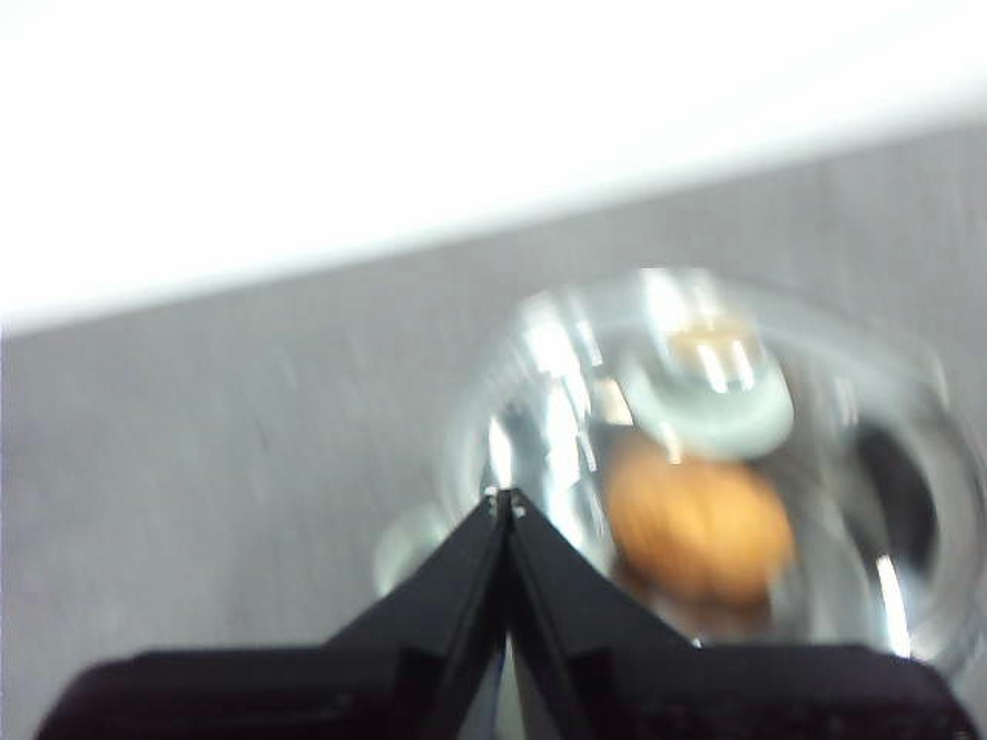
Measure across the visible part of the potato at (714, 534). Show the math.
Physical span ≈ 9.9 cm
Edges: (605, 510), (793, 553)
Span in pixels = sqrt((793 - 605)^2 + (553 - 510)^2) = 193 px
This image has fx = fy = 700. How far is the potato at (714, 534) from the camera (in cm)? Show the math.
Depth = focal length * physical span / span in pixels = 700 * 9.9 / 193 = 35.9 cm
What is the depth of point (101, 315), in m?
0.71
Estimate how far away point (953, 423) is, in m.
0.32
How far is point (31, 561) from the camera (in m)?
0.47
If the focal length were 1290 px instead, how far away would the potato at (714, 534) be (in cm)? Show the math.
Depth = focal length * physical span / span in pixels = 1290 * 9.9 / 193 = 66.2 cm
